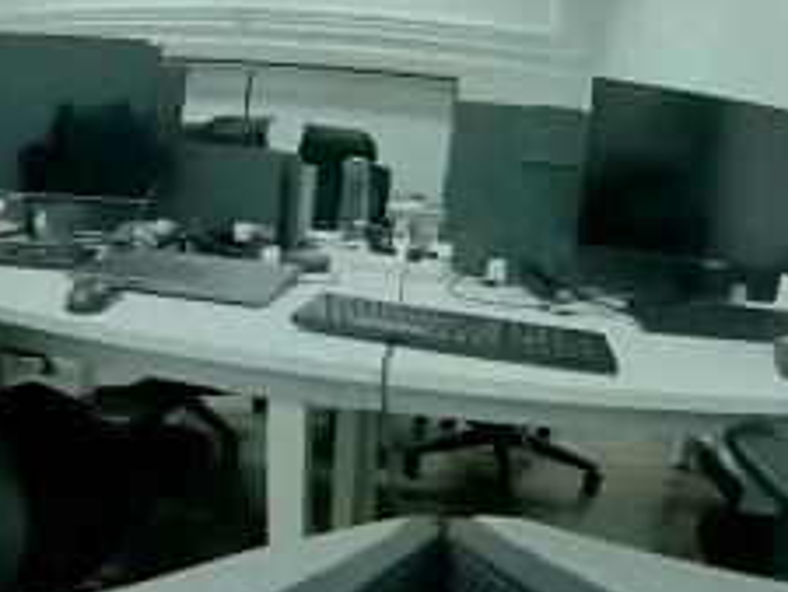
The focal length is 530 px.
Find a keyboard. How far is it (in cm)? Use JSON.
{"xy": [457, 331], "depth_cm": 70.8}
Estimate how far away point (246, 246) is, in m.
1.108
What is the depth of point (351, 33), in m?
3.599
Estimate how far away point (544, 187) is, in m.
1.135
